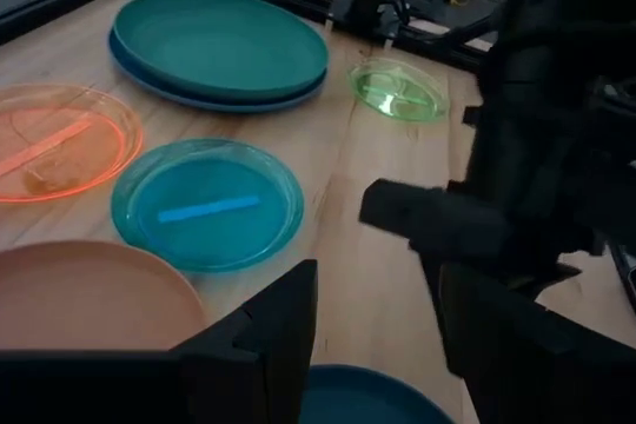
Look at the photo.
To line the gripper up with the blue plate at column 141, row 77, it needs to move 23.3cm to the left.
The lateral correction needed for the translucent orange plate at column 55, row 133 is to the left.
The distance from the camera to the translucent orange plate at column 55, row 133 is 35.0cm.
